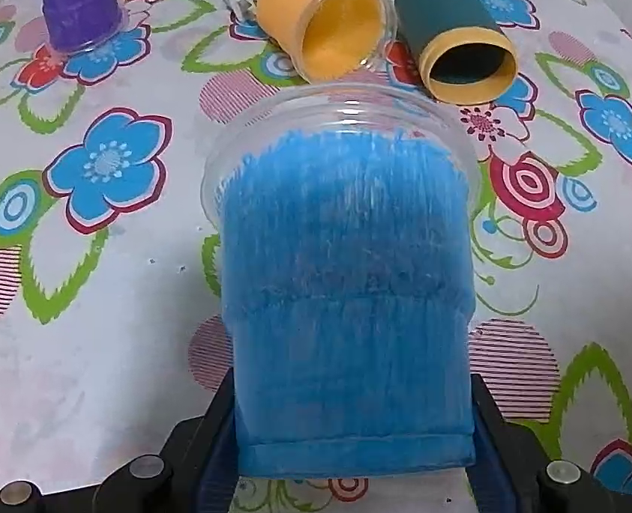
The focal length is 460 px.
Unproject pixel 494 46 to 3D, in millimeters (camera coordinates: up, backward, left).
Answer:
(148, -281, -123)

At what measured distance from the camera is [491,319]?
0.22 meters

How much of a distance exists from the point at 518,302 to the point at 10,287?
0.911 feet

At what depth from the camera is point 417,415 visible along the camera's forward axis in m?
0.08

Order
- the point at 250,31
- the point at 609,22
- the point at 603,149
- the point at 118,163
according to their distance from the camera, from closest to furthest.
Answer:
the point at 118,163 → the point at 603,149 → the point at 250,31 → the point at 609,22

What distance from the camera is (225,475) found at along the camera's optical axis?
0.279ft

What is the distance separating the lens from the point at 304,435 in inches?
3.20

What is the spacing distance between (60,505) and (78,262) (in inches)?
7.15

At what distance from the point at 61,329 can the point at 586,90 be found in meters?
0.41

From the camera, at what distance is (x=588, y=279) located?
0.761ft

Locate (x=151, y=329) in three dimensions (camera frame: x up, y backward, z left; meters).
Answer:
(-0.035, -0.211, 0.080)

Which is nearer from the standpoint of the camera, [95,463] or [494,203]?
[95,463]

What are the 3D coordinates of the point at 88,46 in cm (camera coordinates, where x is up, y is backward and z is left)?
(16.7, -31.0, 18.5)

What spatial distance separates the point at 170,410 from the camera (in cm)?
19.3

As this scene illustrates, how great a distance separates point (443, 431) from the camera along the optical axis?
0.267 ft

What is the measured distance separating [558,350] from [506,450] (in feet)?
0.52

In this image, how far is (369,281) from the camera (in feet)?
0.27

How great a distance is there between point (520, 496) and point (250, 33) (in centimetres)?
35.0

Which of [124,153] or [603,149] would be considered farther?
[603,149]

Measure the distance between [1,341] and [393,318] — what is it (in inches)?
8.72

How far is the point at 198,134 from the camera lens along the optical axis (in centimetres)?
27.2

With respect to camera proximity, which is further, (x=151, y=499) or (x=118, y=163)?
(x=118, y=163)

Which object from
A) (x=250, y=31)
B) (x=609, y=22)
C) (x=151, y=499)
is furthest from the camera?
(x=609, y=22)
